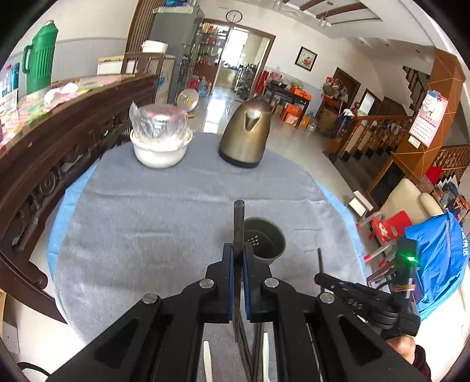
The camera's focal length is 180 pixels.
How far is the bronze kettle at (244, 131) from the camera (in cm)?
61.5
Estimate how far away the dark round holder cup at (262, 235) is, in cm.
30.9
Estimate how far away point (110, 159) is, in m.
0.440
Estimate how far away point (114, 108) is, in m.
0.422
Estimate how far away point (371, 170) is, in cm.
229.4
